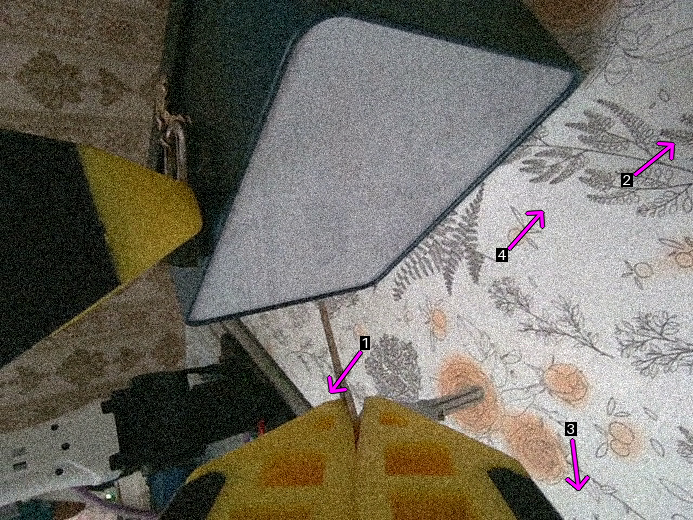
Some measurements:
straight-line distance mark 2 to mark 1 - 10.9 inches
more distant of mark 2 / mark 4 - Mark 4
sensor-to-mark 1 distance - 13.4 inches
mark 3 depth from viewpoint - 7.0 inches
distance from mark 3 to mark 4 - 4.6 inches
